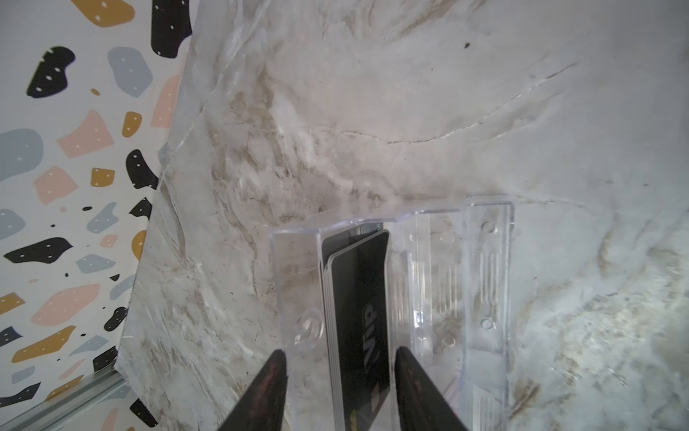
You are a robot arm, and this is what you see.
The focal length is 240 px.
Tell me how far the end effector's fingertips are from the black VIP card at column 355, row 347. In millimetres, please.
Approximately 8 mm.
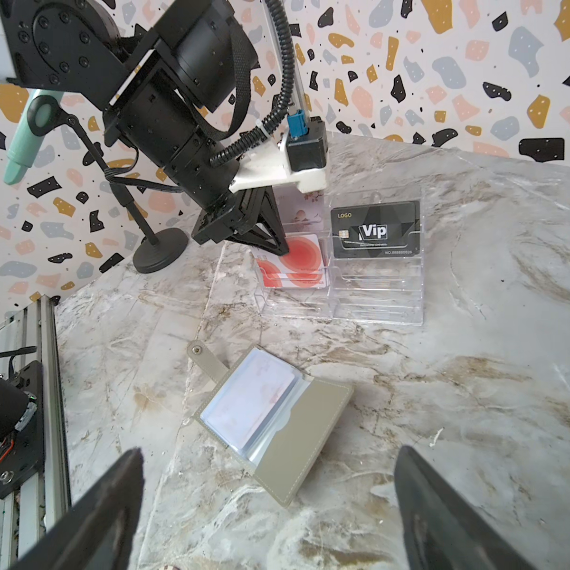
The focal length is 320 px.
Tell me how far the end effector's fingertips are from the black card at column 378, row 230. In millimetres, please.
Approximately 268 mm.
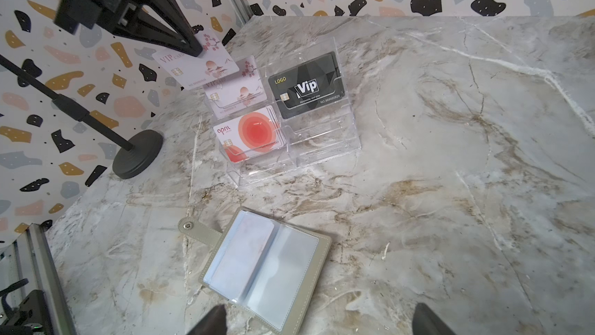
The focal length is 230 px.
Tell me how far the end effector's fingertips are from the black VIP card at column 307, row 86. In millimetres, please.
Approximately 275 mm.
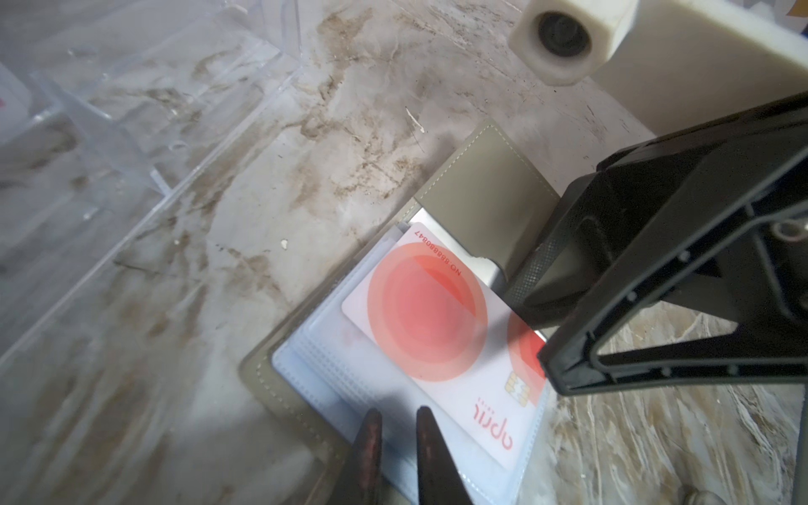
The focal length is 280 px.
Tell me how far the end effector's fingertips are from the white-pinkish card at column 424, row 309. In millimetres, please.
Approximately 39 mm.
